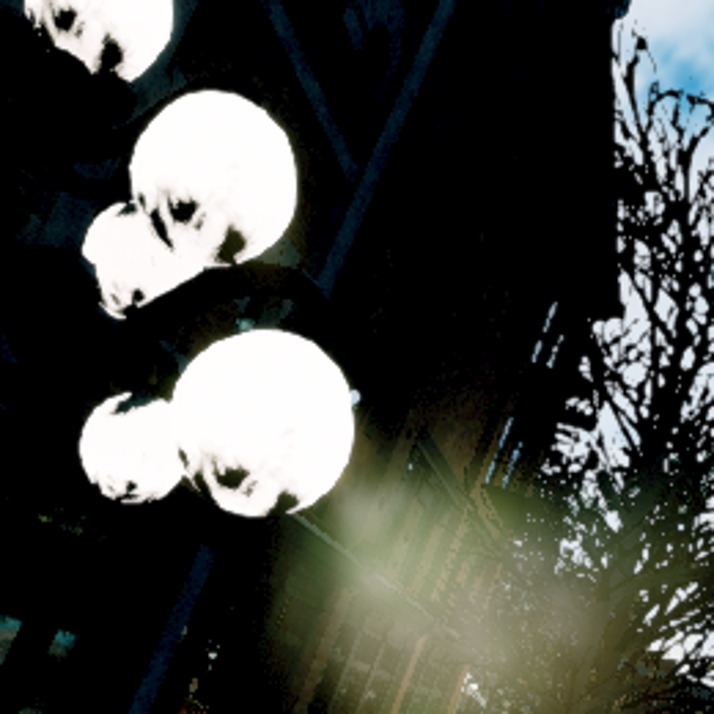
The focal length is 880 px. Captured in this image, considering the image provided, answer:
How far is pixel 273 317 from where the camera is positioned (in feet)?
25.7

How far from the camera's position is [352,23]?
25.7 ft

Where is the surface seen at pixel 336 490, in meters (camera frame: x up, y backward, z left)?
(-1.92, -12.05, 0.29)

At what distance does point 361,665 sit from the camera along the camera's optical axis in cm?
1436

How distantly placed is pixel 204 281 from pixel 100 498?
5.33 meters

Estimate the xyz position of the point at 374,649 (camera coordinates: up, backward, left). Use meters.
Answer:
(-5.25, -14.98, -0.31)

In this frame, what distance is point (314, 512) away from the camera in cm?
1169

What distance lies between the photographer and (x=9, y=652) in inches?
236

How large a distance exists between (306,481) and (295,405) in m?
0.10

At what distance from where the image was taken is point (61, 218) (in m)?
5.10

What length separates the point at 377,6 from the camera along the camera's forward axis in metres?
8.16

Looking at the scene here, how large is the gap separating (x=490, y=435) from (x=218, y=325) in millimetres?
11637

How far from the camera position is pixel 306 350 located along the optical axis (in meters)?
1.14

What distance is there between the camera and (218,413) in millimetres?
1078

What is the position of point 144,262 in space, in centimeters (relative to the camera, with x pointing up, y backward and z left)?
(17, -176, 42)
